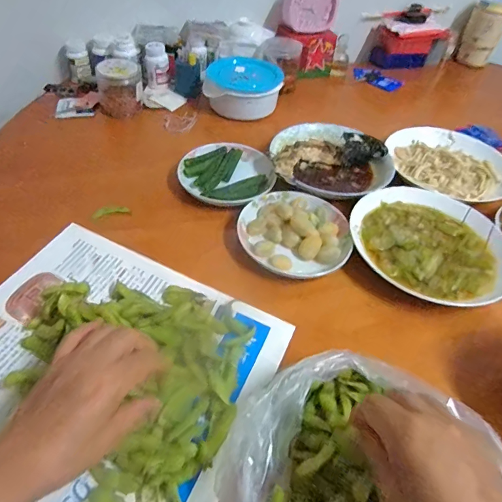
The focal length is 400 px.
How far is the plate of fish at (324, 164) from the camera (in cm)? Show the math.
Opposite edges: (269, 143), (394, 177)
Real size ≈ 21.6 cm
Apparent size = sqrt((394 - 269)^2 + (177 - 143)^2) = 130 px
Depth = focal length * real size / apparent size = 400 * 21.6 / 130 = 66.5 cm
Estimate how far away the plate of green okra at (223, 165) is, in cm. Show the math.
Opposite edges: (176, 174), (275, 174)
Real size ≈ 16.1 cm
Apparent size = 275 - 176 = 99 px
Depth = focal length * real size / apparent size = 400 * 16.1 / 99 = 65.1 cm
